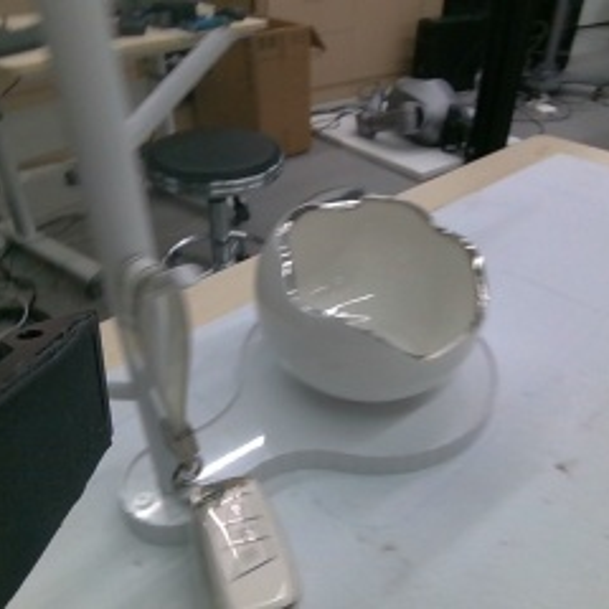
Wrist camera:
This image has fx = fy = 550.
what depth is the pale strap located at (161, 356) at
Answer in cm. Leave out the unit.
22.6
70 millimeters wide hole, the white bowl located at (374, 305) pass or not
no
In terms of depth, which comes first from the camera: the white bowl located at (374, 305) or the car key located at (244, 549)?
car key
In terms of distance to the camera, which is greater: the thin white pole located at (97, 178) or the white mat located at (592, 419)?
white mat
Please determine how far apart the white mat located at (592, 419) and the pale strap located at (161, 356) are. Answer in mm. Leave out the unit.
268
